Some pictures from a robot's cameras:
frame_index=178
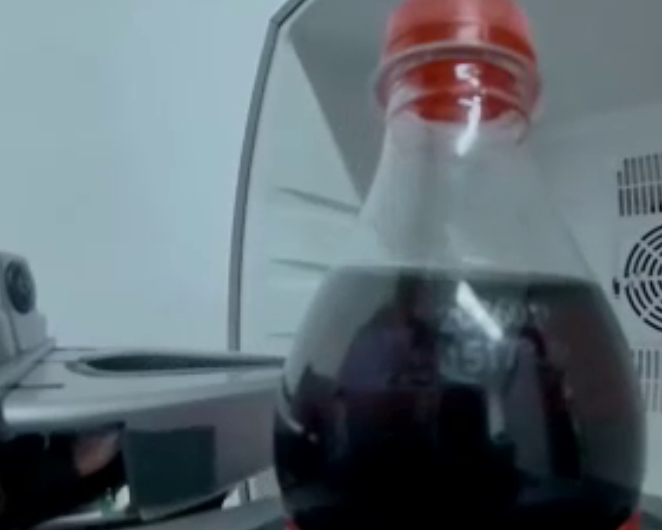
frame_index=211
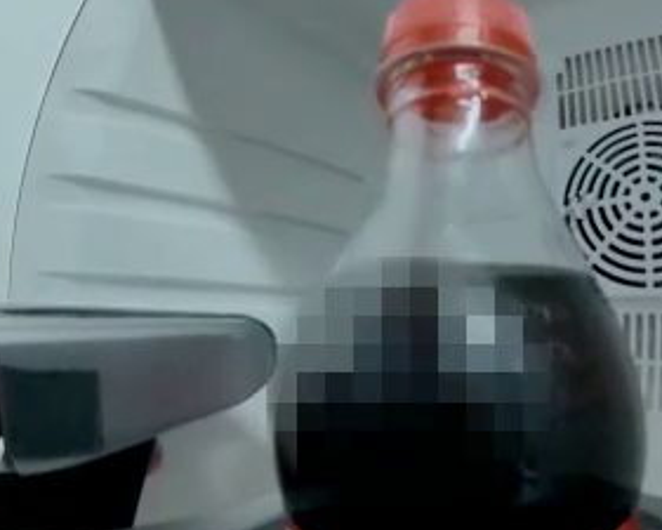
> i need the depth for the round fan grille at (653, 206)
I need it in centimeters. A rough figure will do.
11
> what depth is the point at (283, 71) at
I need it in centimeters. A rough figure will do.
21
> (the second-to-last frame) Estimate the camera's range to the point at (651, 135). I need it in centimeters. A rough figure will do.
19
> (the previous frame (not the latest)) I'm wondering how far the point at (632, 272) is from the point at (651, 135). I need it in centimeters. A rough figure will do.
11
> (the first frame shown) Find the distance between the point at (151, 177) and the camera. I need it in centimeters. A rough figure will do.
53
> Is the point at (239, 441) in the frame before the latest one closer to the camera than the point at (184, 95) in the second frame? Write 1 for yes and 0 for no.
1
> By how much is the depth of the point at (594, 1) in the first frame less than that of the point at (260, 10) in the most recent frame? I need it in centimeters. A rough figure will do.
7
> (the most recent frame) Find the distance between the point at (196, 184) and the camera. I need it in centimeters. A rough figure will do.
19
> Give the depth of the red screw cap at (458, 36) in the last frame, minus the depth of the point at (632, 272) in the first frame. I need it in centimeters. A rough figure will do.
-11
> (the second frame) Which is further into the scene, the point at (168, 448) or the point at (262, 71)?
point at (262, 71)
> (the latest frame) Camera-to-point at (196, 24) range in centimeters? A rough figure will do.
18
